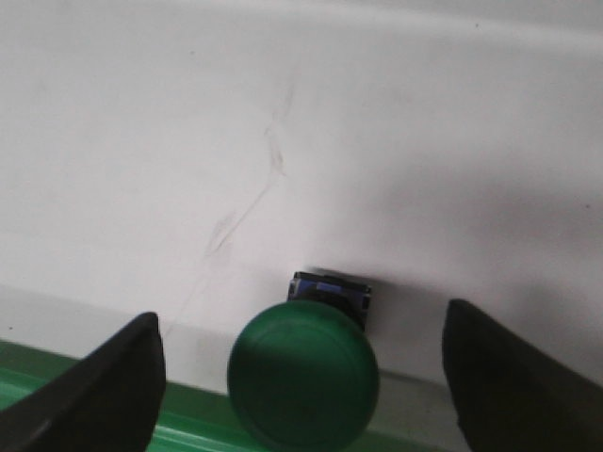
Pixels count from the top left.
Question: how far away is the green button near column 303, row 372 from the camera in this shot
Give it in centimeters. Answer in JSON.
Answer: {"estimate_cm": 11.6}

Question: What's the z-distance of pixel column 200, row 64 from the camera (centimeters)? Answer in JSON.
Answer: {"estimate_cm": 20.3}

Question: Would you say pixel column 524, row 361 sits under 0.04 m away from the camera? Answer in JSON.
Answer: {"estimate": false}

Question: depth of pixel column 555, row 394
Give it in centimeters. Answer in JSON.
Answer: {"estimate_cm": 7.3}

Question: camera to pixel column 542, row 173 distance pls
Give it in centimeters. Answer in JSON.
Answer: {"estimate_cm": 18.2}

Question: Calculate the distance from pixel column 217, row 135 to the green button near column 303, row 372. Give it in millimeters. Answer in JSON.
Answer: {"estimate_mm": 119}

